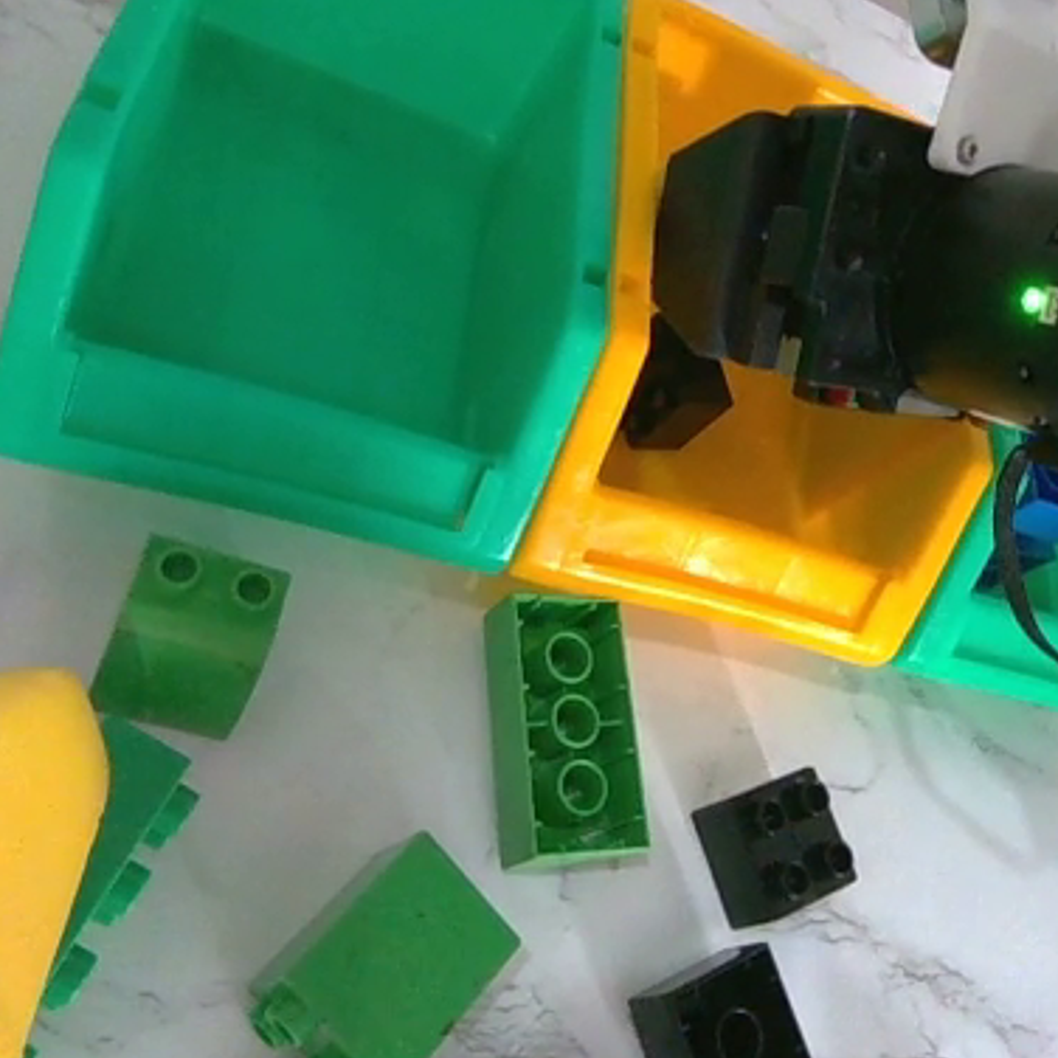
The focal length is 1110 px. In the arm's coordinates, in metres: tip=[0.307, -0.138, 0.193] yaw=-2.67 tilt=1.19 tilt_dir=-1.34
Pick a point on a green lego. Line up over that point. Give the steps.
Green lego: at (566, 724)
Spot straight below the gripper: (195, 960)
Gap right in the image ≈ 0.075 m
Gap up in the image ≈ 0.059 m
Image right, in the arm's axes = (cos(yaw), sin(yaw)) = (cos(-2.67), sin(-2.67)) = (-0.891, -0.454)
Image up, in the arm's axes = (-sin(yaw), cos(yaw)) = (0.454, -0.891)
Move = gap right · image right + gap up · image up = 0.075 · (-0.891, -0.454) + 0.059 · (0.454, -0.891) = (-0.040, -0.087) m
Target = tip + move = (0.307, -0.138) + (-0.040, -0.087) = (0.267, -0.225) m
Distance to move = √((-0.040)² + (-0.087)²) = 0.096 m
Lined up before moving (within 0.02 m)? 0.096 ≥ 0.02, so no
